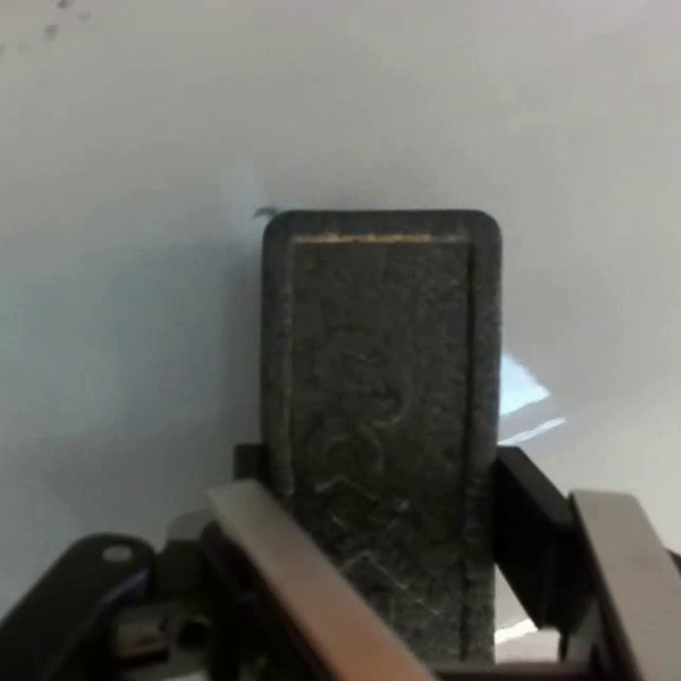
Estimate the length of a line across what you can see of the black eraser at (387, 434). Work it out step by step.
Physical size ≈ 4.8 cm
Edges: (260, 432), (496, 437)
Size in the image = √((496 - 260)² + (437 - 432)²) = 236 px
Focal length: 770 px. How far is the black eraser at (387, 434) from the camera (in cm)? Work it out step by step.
Depth = focal length · physical size / size in the image = 770 · 4.8 / 236 = 15.7 cm
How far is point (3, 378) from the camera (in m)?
0.206
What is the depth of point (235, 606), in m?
0.106
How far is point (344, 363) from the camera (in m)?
0.157
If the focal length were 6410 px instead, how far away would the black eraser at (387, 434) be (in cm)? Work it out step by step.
Depth = focal length · physical size / size in the image = 6410 · 4.8 / 236 = 130.4 cm
